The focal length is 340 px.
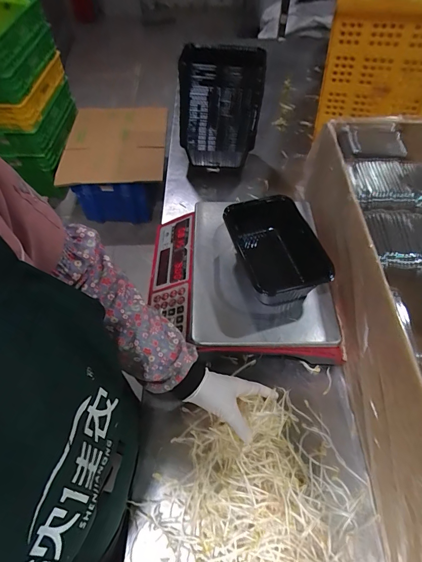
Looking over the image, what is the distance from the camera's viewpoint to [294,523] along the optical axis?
440 millimetres

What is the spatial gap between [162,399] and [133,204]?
1376 mm

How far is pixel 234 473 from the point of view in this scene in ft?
1.537

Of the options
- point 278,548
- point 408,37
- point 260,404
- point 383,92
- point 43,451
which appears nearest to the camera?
point 43,451

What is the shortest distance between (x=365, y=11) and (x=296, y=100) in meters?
0.485

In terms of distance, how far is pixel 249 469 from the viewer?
1.547ft

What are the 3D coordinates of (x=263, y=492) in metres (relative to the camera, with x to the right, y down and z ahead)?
(0.071, 0.282, 0.459)

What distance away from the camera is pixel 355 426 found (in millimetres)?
517

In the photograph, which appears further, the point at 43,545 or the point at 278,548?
the point at 278,548

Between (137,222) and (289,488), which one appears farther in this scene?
(137,222)

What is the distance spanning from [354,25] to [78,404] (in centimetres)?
78.6

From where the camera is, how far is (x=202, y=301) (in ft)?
1.769

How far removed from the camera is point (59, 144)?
1780mm

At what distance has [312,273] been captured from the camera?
545 mm

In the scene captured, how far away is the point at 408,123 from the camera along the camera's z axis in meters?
0.669

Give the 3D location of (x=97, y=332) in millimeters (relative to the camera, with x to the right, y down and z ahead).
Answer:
(-110, 50, 335)

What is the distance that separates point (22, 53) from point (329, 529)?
1.961 meters

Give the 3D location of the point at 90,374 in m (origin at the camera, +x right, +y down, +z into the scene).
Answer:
(-0.109, 0.085, 0.311)

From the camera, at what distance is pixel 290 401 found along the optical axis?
0.545 m

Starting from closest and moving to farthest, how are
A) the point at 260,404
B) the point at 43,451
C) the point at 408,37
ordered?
the point at 43,451, the point at 260,404, the point at 408,37

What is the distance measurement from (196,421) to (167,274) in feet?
0.851

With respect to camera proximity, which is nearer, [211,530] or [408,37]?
[211,530]

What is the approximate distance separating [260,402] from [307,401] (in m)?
0.084
